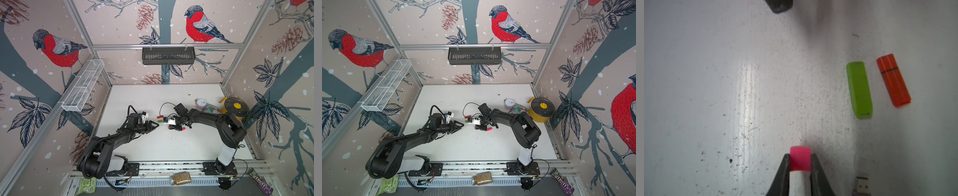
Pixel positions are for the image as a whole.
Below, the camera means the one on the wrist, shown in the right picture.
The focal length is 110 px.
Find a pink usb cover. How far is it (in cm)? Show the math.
Pixel: (799, 158)
Edges: (790, 158), (811, 158)
Apparent span = 811 - 790 = 21 px
Actual span ~ 1.7 cm
Distance from the camera = focal length * actual span / apparent span = 110 * 1.7 / 21 = 8.9 cm
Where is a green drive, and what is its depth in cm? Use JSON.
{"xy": [859, 90], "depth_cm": 11.9}
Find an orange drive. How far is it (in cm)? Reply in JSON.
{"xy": [893, 79], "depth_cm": 12.2}
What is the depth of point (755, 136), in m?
0.12
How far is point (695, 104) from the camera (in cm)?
12.5
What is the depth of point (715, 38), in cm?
13.5
